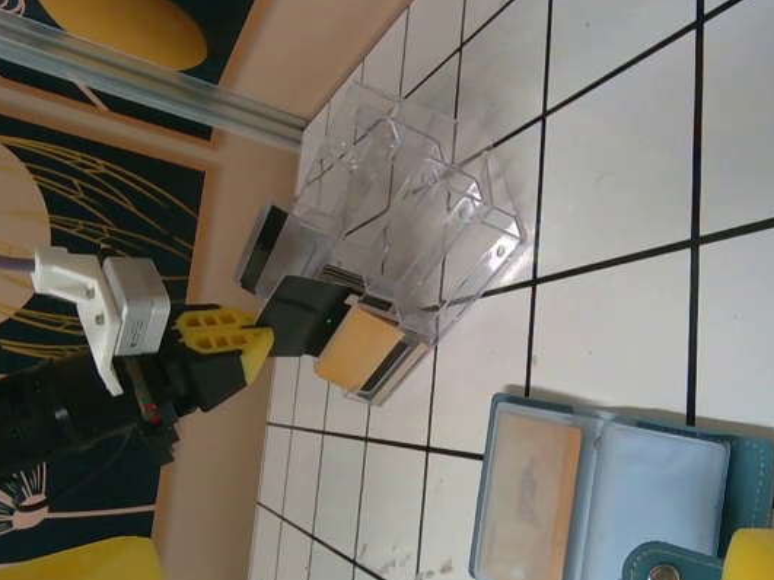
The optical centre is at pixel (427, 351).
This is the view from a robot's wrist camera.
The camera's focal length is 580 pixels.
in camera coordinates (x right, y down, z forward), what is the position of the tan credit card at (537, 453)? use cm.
(5.3, 5.0, 28.1)
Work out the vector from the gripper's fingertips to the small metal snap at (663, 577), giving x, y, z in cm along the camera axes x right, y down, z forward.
(7.5, 4.0, 9.5)
